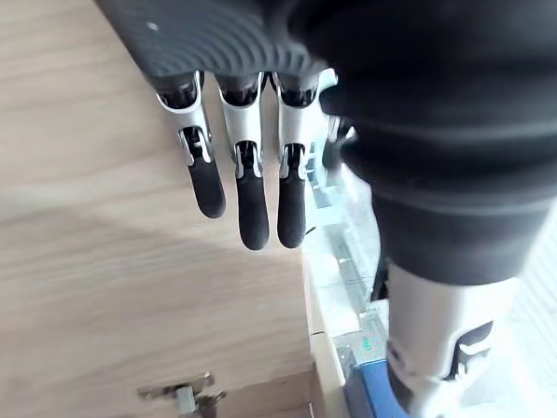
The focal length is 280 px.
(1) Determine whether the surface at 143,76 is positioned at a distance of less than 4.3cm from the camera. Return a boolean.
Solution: False
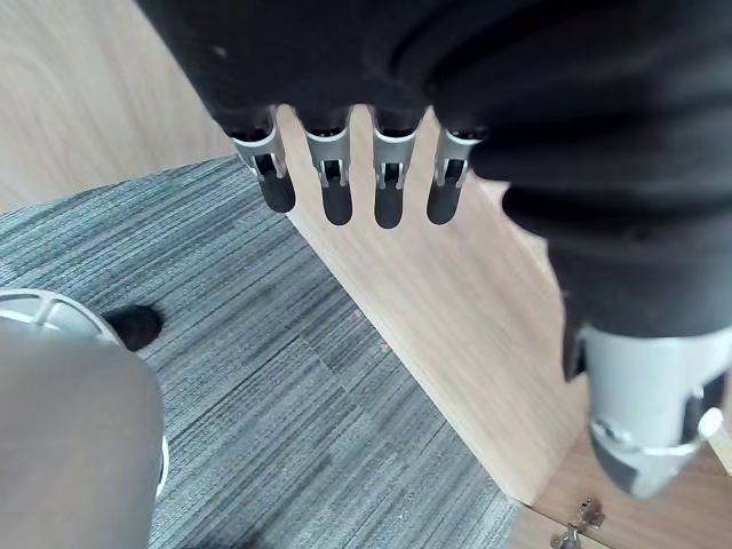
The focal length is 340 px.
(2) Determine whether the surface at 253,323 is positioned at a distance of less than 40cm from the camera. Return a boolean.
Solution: False
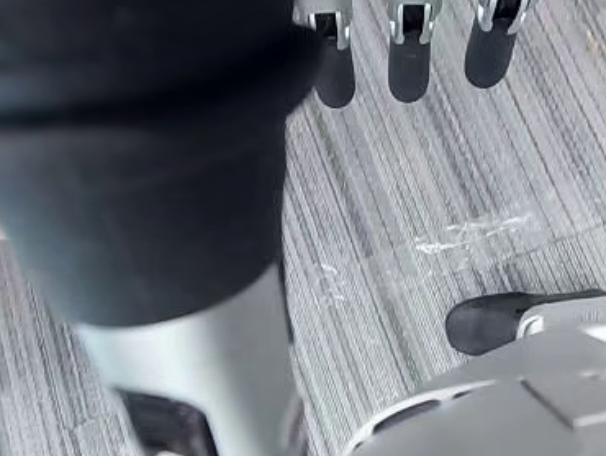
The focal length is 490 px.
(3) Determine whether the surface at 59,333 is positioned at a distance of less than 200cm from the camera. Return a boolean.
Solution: True
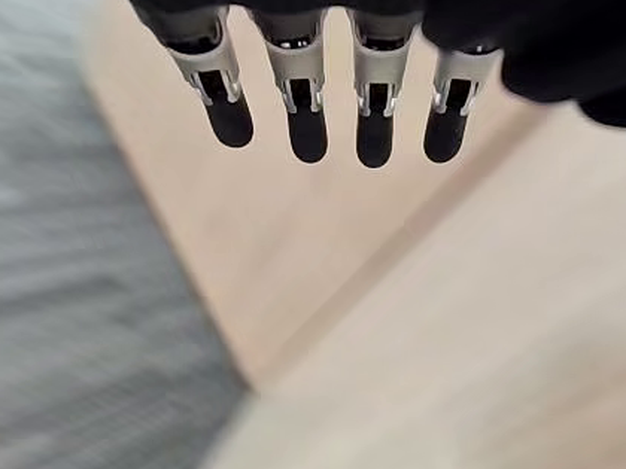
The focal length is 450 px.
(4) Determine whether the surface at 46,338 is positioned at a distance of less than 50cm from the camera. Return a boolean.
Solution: False
